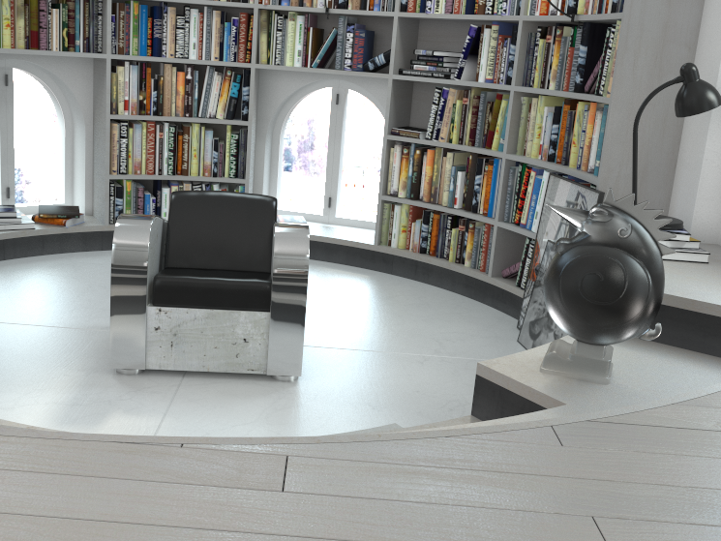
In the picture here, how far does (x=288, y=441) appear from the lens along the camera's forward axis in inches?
63.3

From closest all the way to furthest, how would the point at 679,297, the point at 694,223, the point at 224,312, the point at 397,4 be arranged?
the point at 679,297 → the point at 224,312 → the point at 694,223 → the point at 397,4

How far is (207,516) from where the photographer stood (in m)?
1.33

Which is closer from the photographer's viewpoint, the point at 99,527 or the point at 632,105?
the point at 99,527

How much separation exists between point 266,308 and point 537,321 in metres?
1.48

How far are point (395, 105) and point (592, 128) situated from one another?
1549mm

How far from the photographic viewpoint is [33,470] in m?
1.41

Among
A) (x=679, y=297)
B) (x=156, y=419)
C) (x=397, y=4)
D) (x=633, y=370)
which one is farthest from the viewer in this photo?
(x=397, y=4)

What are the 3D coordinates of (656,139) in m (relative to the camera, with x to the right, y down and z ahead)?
(1.36, -0.60, 4.03)

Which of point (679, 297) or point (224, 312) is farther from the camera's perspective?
point (224, 312)

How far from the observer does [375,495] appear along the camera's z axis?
56.8 inches

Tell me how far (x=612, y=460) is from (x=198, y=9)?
4.89 m

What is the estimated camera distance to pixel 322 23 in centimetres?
581

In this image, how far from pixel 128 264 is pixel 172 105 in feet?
7.91

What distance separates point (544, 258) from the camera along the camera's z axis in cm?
441

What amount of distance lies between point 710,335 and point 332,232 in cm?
339

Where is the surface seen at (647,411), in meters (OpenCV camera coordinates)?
(0.63, 0.31, 1.91)

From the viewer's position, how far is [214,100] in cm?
567

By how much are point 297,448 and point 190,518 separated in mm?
307

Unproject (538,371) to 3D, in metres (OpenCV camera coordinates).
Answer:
(0.53, 0.30, 2.61)

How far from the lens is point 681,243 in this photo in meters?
3.50

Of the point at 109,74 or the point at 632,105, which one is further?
the point at 109,74

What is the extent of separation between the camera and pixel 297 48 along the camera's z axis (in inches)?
221
